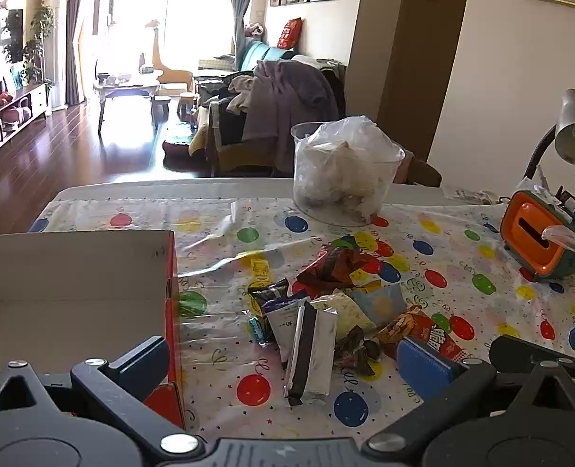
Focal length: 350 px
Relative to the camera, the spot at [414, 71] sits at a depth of 2.22 meters.
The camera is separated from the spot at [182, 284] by 0.48 meters.
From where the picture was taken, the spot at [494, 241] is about 0.71 meters away.
